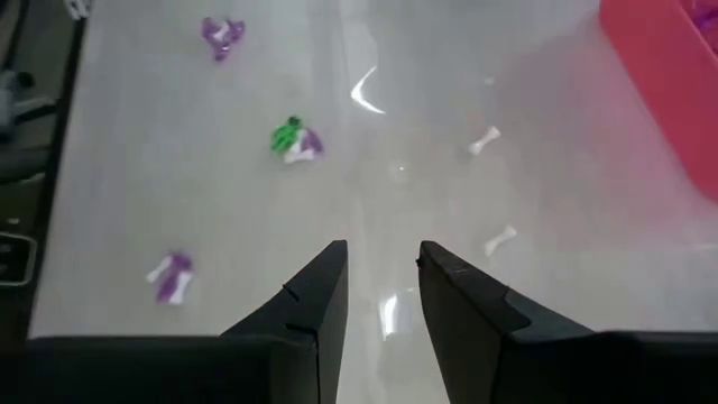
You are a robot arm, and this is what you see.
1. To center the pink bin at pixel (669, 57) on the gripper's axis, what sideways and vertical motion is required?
right: 16.4 centimeters, up: 5.9 centimeters
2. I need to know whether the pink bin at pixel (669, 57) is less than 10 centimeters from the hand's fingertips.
no
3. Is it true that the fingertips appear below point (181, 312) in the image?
no
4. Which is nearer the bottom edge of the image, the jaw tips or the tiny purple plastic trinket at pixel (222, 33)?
the jaw tips
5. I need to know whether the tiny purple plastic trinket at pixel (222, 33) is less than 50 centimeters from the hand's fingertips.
yes
